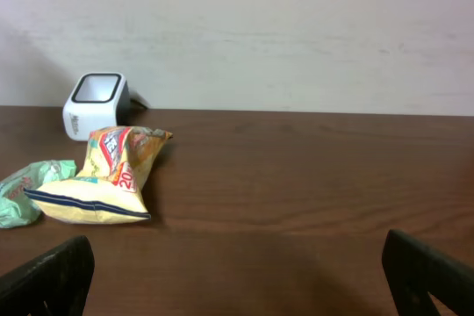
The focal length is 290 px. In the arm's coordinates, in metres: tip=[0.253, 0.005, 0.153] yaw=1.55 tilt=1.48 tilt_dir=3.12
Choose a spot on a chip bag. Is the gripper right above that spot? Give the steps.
Chip bag: at (96, 197)
Spot straight below the gripper: below the image
Error right in the image ~ -0.140 m
Error up in the image ~ 0.163 m
Image right, in the arm's axes = (cos(yaw), sin(yaw)) = (cos(1.55), sin(1.55)) = (0.021, 1.000)
Image up, in the arm's axes = (-sin(yaw), cos(yaw)) = (-1.000, 0.021)
Move = error right * image right + error up * image up = -0.140 * (0.021, 1.000) + 0.163 * (-1.000, 0.021) = (-0.166, -0.137) m
New position = tip + move = (0.253, 0.005) + (-0.166, -0.137) = (0.087, -0.132) m
Length of the move = sqrt((-0.166)**2 + (-0.137)**2) = 0.215 m
Lined up (within 0.02 m)? 0.215 >= 0.02, so no
